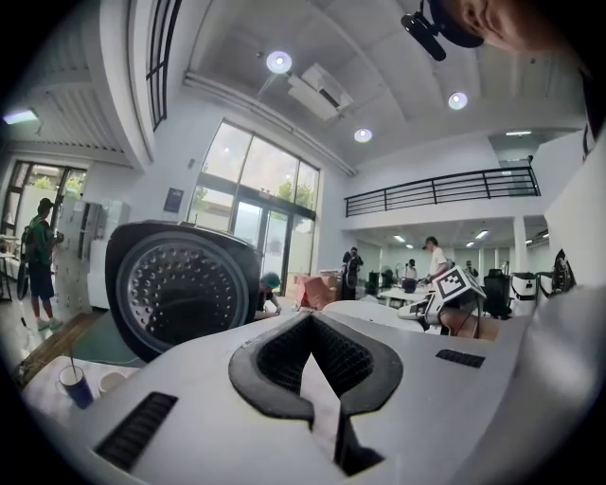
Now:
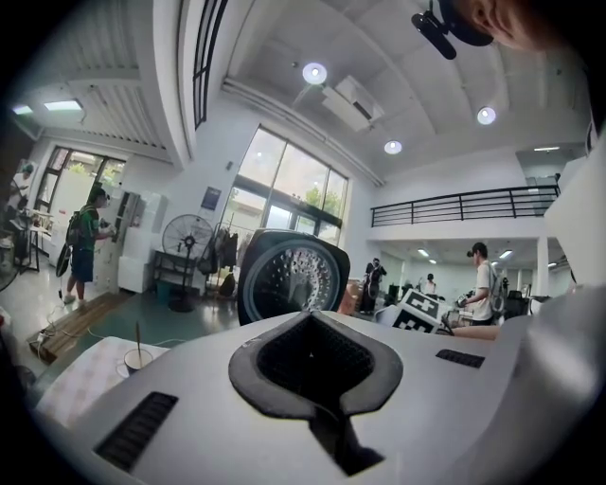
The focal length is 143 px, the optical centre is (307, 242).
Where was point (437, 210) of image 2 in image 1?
[411, 196]
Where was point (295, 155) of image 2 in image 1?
[266, 149]
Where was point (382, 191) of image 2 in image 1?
[354, 181]
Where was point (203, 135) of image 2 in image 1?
[163, 135]
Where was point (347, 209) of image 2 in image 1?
[319, 201]
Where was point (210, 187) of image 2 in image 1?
[172, 188]
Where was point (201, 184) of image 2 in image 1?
[162, 186]
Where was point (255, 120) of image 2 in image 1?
[218, 114]
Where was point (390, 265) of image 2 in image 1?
[368, 253]
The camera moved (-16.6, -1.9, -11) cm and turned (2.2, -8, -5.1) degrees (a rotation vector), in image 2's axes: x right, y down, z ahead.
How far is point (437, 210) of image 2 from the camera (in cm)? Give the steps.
Match in image 1: (411, 196)
Lens distortion: too large to triangulate
Estimated depth: about 339.0 cm
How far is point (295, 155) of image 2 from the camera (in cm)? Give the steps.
Match in image 1: (266, 149)
Lens distortion: too large to triangulate
Estimated depth: about 398.4 cm
